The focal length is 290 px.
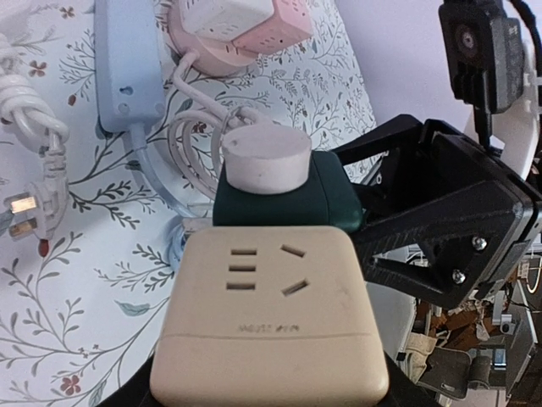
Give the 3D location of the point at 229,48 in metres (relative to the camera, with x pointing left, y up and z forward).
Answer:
(0.036, 0.143, 0.248)

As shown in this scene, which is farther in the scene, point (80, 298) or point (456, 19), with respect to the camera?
point (80, 298)

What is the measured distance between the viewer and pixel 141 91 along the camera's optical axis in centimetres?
17.4

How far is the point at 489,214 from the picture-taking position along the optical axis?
9.0 cm

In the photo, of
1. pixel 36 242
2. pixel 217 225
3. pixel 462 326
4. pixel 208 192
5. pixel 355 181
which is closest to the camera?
pixel 217 225

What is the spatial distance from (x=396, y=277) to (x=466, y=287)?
0.036 m

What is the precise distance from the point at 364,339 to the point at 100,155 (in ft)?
0.635

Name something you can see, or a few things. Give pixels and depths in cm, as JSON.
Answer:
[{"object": "socket", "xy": [271, 322], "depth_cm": 6.3}]

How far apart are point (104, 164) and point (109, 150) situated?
1.1cm

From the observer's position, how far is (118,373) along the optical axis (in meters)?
0.165

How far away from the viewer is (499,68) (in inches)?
3.26

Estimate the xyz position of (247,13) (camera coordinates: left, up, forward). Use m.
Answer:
(0.017, 0.154, 0.206)

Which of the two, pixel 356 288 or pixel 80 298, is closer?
pixel 356 288

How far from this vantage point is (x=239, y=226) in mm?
92

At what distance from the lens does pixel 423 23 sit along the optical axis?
514mm

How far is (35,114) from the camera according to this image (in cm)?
12.1

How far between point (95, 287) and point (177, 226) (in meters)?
0.081

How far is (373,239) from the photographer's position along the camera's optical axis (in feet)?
0.343
